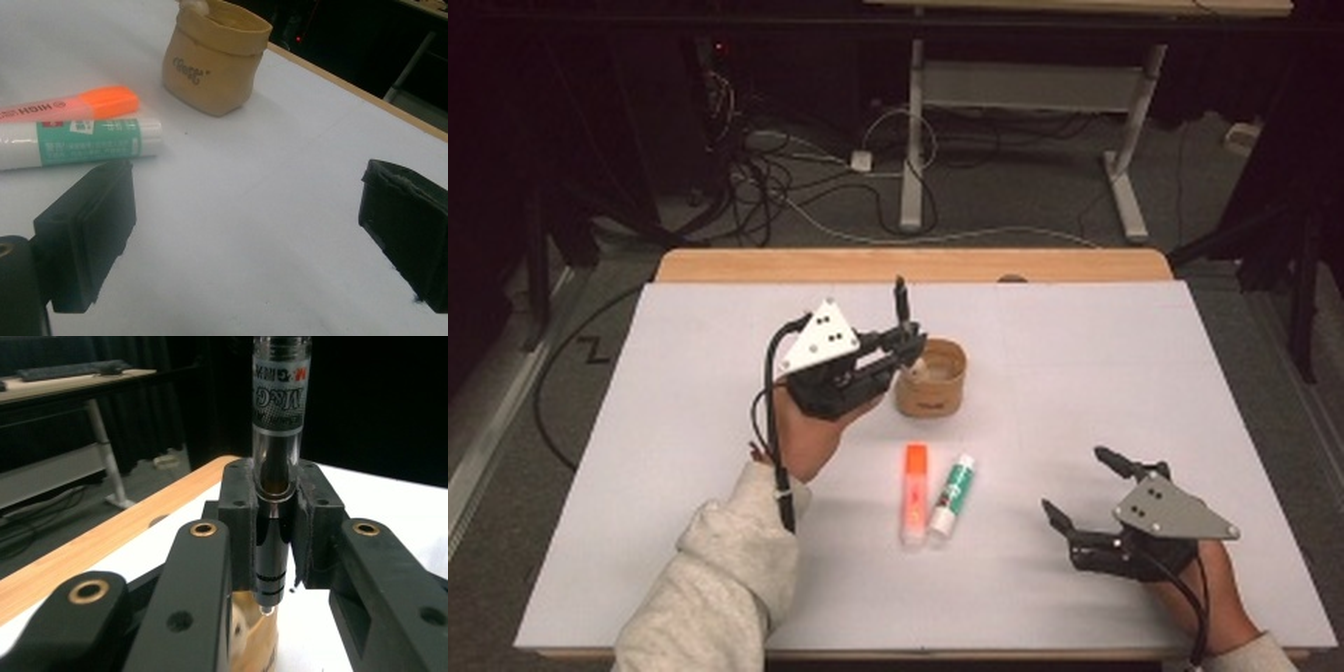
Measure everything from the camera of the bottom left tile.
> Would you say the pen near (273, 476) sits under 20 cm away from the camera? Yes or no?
Yes
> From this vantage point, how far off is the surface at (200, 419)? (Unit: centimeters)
136.5 cm.
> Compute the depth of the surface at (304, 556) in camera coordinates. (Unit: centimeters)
Somewhere near 8.9 cm.
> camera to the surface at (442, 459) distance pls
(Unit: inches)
The camera is 25.7 in from the surface at (442, 459).
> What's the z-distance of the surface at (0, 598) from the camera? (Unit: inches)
Approximately 13.6 in.
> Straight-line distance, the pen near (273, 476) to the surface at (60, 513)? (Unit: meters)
Straight line: 1.978 m.
